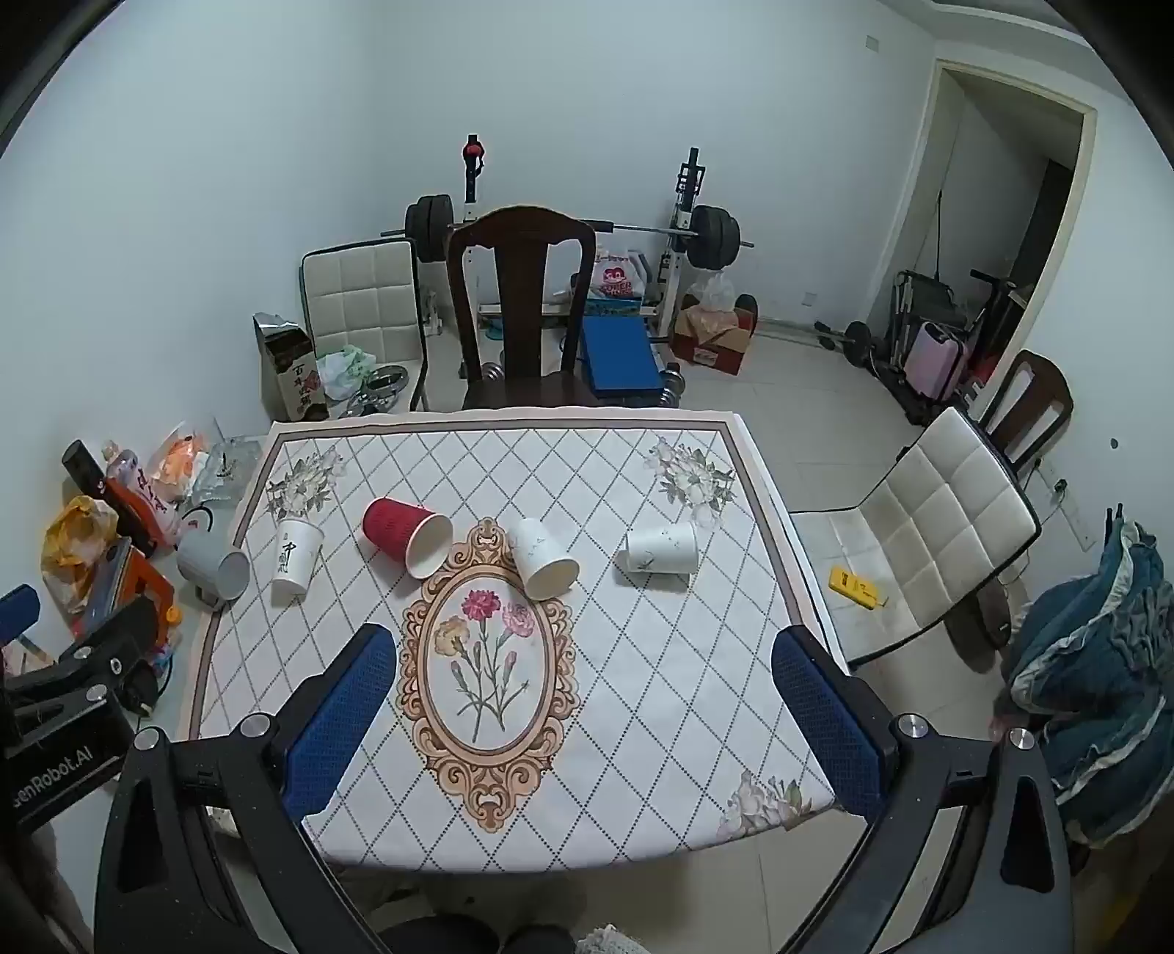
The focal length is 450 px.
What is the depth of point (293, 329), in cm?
102.9
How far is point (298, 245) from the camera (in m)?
1.093
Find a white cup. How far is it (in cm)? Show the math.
Position in the image: (541, 556)
Edges: (530, 518), (558, 596)
Size in pixels = √((558 − 530)² + (596 − 518)²) = 83 px
Physical size ≈ 10.6 cm
Distance from the camera = focal length × physical size ÷ size in pixels = 450 × 10.6 ÷ 83 = 57.5 cm
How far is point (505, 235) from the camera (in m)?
1.095
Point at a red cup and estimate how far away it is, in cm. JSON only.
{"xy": [406, 536], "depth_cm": 52.3}
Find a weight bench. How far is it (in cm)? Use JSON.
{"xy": [621, 355], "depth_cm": 184.9}
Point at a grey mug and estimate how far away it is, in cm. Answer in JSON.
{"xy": [213, 563], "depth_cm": 46.3}
